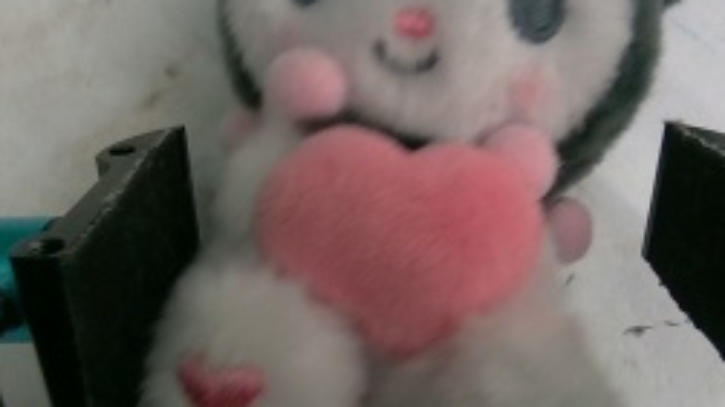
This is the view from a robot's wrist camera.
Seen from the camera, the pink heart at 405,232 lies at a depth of 0.062 m.
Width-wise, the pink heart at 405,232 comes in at 0.025 m.
